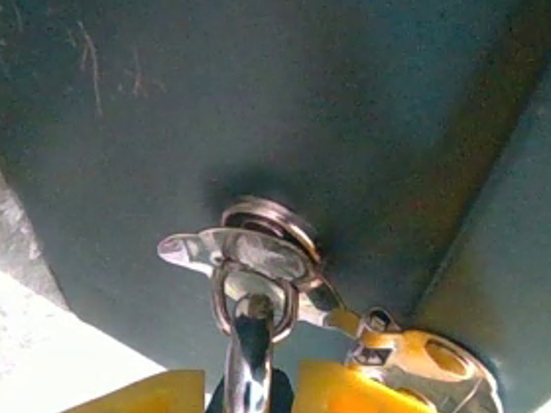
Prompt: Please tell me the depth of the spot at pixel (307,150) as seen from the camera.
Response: Around 73 millimetres.

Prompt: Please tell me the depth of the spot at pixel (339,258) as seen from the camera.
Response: Around 87 millimetres.

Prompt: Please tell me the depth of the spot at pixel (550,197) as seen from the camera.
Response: Around 65 millimetres.

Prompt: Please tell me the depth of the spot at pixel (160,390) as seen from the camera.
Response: Around 84 millimetres.

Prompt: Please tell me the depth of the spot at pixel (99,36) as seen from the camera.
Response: Around 72 millimetres.

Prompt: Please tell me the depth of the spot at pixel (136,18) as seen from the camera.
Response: Around 67 millimetres.

